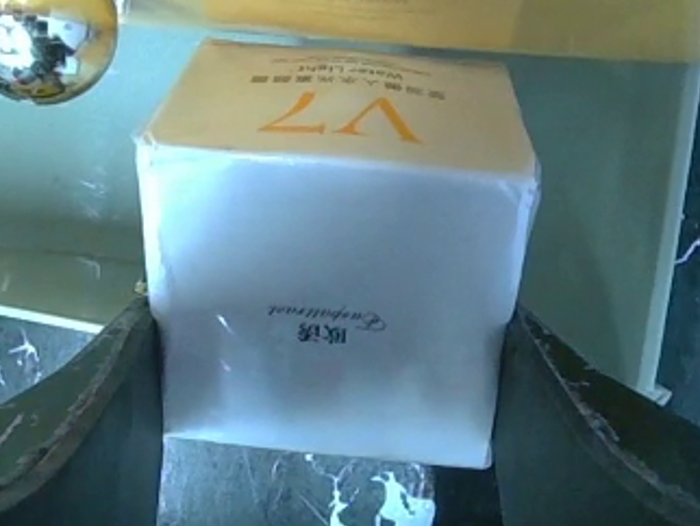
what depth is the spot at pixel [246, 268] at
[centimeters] 11.8 cm.
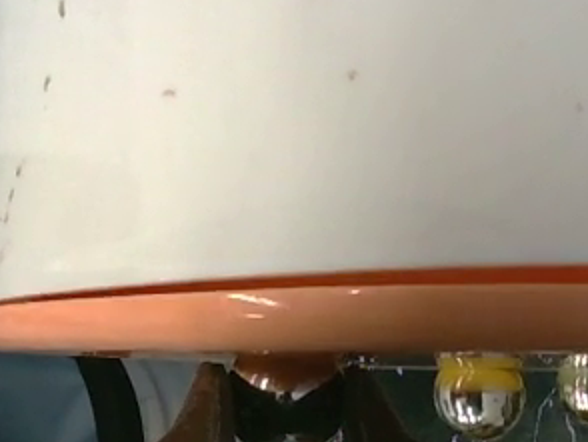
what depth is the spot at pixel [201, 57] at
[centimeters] 10.4 cm.
